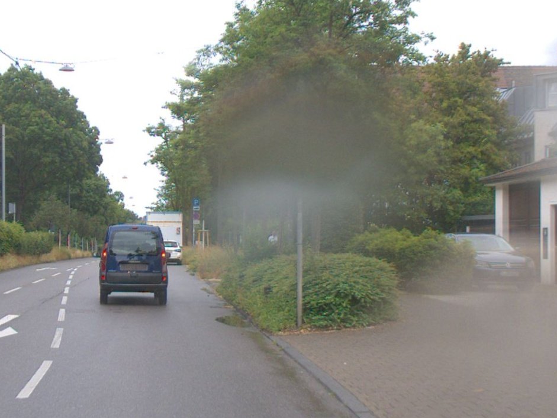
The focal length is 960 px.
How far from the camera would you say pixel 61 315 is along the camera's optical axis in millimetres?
19059

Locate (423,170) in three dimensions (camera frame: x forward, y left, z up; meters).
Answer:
(39.20, -5.82, 1.46)

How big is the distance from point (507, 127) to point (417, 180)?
5.71 m

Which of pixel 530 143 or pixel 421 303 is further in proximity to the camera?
pixel 530 143

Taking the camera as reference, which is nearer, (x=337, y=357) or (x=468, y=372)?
(x=468, y=372)

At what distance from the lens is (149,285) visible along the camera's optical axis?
70.9ft

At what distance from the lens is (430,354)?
11630mm

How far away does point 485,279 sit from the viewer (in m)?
23.8

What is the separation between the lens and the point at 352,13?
18.0m

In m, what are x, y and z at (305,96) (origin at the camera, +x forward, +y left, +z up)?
(19.63, -0.54, 2.18)

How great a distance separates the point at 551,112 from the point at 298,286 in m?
27.6

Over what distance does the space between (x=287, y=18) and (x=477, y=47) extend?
28.3 meters

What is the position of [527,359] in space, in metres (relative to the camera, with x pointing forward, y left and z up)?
(10.79, -2.75, -1.59)

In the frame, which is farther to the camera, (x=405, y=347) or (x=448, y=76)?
(x=448, y=76)

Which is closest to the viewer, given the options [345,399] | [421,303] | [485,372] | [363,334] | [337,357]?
[345,399]

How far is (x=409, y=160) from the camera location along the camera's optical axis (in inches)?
1540

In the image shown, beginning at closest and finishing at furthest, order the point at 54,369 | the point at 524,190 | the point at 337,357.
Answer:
the point at 54,369 < the point at 337,357 < the point at 524,190

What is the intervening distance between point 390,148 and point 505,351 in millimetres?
27918

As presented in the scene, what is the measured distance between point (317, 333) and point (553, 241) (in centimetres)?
1684

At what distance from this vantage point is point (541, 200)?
3083 centimetres

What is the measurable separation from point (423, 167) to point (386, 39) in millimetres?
22222

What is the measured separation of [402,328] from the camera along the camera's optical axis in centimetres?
1466

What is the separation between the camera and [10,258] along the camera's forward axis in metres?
49.1
